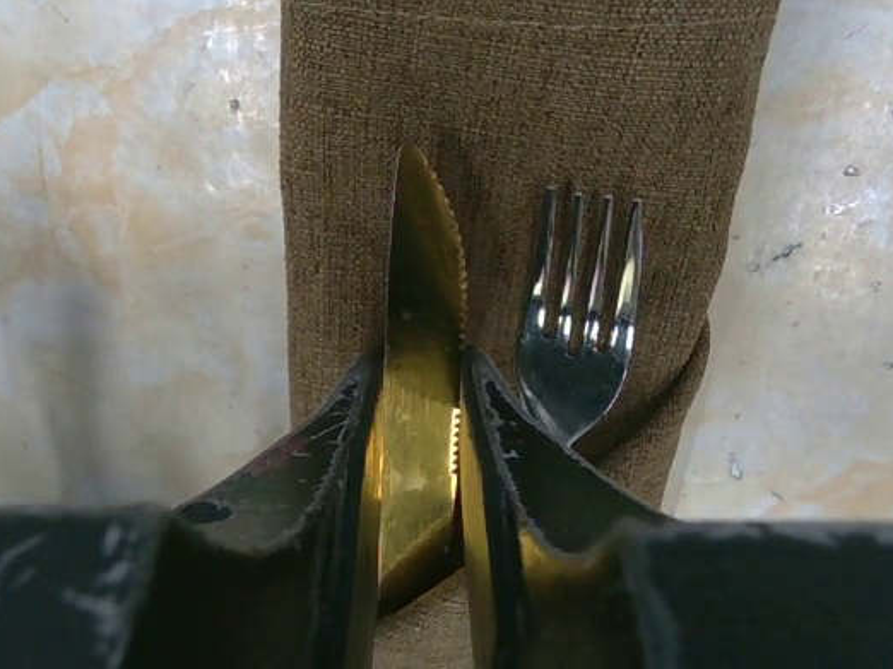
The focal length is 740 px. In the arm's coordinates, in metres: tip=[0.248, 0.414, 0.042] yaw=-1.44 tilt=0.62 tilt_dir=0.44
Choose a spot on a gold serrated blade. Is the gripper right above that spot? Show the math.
Gold serrated blade: at (416, 413)
Where the gripper would land: (425, 365)
Error right in the picture ≈ 0.001 m
Error up in the picture ≈ -0.004 m
Picture right, in the arm's axes = (cos(yaw), sin(yaw)) = (cos(-1.44), sin(-1.44)) = (0.130, -0.991)
Picture up, in the arm's axes = (-sin(yaw), cos(yaw)) = (0.991, 0.130)
Move = error right × picture right + error up × picture up = 0.001 × (0.130, -0.991) + (-0.004) × (0.991, 0.130) = (-0.004, -0.002) m
Goal = tip + move = (0.248, 0.414) + (-0.004, -0.002) = (0.244, 0.412) m
Length of the move = √((-0.004)² + (-0.002)²) = 0.004 m
Lined up (within 0.02 m)? 0.004 < 0.02, so yes
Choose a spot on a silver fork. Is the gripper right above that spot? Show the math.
Silver fork: at (573, 360)
Where the gripper would land: (425, 365)
Error right in the picture ≈ 0.029 m
Error up in the picture ≈ 0.000 m
Picture right, in the arm's axes = (cos(yaw), sin(yaw)) = (cos(-1.44), sin(-1.44)) = (0.130, -0.991)
Picture up, in the arm's axes = (-sin(yaw), cos(yaw)) = (0.991, 0.130)
Move = error right × picture right + error up × picture up = 0.029 × (0.130, -0.991) + 0.000 × (0.991, 0.130) = (0.004, -0.029) m
Goal = tip + move = (0.248, 0.414) + (0.004, -0.029) = (0.252, 0.385) m
Length of the move = √(0.004² + (-0.029)²) = 0.029 m
Lined up (within 0.02 m)? 0.029 ≥ 0.02, so no
